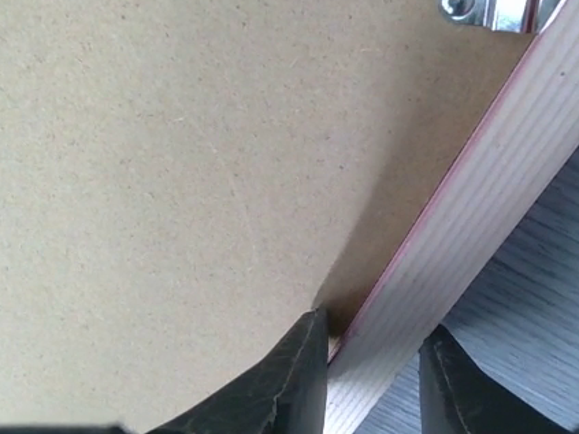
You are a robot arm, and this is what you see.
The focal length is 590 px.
So is pixel (173, 66) further from the camera than 70 mm, would you say? Answer in JSON.
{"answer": true}
Determine whether pixel (216, 300) or pixel (539, 430) is closer to the camera. Answer in JSON.
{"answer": "pixel (539, 430)"}
When you look at this picture and think about how far things are from the camera, which would you say is nearer, pixel (456, 360) or pixel (429, 405)? Answer in JSON.
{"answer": "pixel (429, 405)"}
How far from pixel (564, 260) is pixel (216, 300)? (Unit: millimetres) Answer in JSON.
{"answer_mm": 93}
What is the distance between the camera and pixel (564, 260)? (Unit: millimetres) Answer in JSON.
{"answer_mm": 127}
Check whether the distance from the camera to pixel (80, 282) exceeds 400 mm. Answer in JSON.
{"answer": false}
